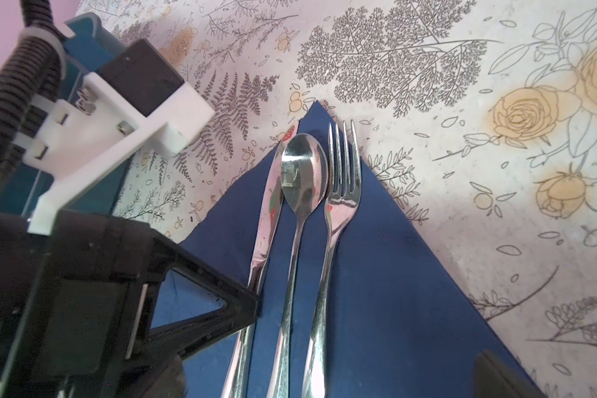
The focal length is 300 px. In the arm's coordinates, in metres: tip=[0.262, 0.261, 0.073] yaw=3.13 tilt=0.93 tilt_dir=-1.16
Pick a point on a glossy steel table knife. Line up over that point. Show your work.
Glossy steel table knife: pixel (262, 238)
Where the gripper would land: (382, 353)
Offset right in the image ≈ -0.076 m
Offset up in the image ≈ 0.061 m
Image right, in the arm's axes = (cos(yaw), sin(yaw)) = (cos(3.13), sin(3.13)) = (-1.000, 0.012)
Image up, in the arm's axes = (-sin(yaw), cos(yaw)) = (-0.012, -1.000)
Move = offset right × image right + offset up × image up = -0.076 × (-1.000, 0.012) + 0.061 × (-0.012, -1.000) = (0.075, -0.062) m
New position = tip + move = (0.262, 0.261) + (0.075, -0.062) = (0.337, 0.199) m
Length of the move = √(0.075² + (-0.062)²) = 0.097 m
Lined up before the move (within 0.02 m)? 0.097 ≥ 0.02, so no
